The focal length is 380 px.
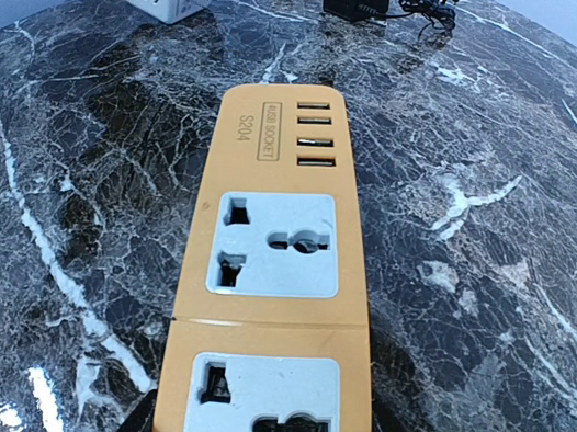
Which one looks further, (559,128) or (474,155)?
(559,128)

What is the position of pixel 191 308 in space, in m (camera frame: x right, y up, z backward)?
(-0.024, -0.023, -0.089)

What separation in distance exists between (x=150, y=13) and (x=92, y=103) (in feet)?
0.40

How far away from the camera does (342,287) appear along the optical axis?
3.67 inches

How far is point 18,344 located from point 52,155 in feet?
0.35

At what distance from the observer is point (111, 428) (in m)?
0.07

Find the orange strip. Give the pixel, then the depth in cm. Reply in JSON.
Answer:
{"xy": [275, 284], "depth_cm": 9.4}

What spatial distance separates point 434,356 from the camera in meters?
0.11

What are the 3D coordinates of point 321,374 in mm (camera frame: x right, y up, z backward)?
(8, -36, -79)

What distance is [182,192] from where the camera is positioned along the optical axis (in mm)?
155

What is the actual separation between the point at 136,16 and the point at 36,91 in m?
0.13

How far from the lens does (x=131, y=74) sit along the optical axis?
22.0 centimetres

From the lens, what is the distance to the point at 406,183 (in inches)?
6.34

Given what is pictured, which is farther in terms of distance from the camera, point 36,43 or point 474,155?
point 36,43

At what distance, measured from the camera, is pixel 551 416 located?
0.10 meters

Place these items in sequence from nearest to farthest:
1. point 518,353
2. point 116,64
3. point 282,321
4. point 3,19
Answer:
1. point 282,321
2. point 518,353
3. point 116,64
4. point 3,19

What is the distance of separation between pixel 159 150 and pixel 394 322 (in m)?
0.13

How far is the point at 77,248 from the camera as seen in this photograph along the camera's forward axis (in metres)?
0.14
